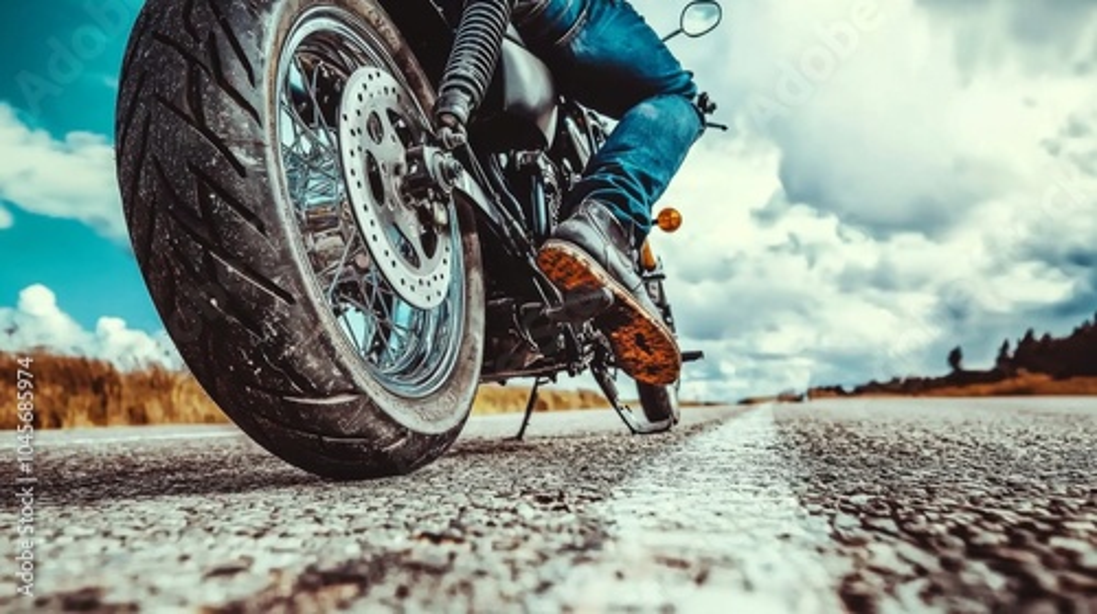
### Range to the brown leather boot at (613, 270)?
~4.3 ft

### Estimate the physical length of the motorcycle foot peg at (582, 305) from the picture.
~0.3 ft

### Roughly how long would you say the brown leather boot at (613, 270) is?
~0.8 ft

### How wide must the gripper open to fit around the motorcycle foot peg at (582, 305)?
~0.1 ft

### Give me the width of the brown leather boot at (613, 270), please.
~0.3 ft

